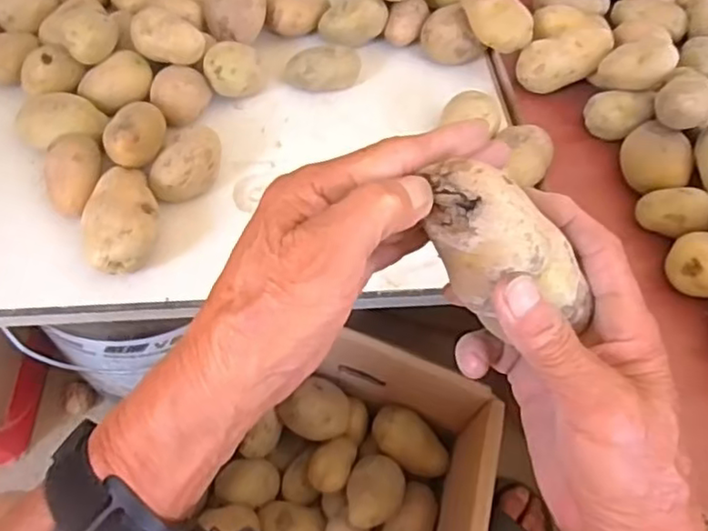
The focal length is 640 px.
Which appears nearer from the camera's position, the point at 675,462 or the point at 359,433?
the point at 675,462

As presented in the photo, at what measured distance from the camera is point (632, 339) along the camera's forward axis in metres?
0.299

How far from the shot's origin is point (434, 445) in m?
0.750

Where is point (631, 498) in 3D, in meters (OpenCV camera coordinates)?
(0.110, 0.092, 0.276)

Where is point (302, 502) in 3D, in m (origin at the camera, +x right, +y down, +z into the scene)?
(-0.061, 0.266, 0.756)

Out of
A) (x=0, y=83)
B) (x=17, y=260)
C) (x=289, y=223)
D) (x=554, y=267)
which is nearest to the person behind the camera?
(x=289, y=223)

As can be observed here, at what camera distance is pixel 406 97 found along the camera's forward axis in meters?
0.634

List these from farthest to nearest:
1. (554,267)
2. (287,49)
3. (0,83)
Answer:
(287,49) → (0,83) → (554,267)

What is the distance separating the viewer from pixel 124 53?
22.08 inches

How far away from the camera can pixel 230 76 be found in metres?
0.579

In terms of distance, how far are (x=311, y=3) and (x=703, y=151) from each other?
1.288ft

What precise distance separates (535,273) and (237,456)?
53.4 centimetres

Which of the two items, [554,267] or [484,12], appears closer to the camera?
[554,267]

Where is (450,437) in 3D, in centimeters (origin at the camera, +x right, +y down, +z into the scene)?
(10.6, 19.2, 75.7)

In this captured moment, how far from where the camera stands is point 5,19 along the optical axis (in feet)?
1.952

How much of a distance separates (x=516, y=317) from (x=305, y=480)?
523 millimetres

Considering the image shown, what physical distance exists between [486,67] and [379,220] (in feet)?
1.529

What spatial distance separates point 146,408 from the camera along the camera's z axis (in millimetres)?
252

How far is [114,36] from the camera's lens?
0.560 m

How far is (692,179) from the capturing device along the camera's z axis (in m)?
0.565

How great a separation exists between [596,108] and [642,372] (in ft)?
1.228

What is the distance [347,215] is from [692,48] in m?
0.561
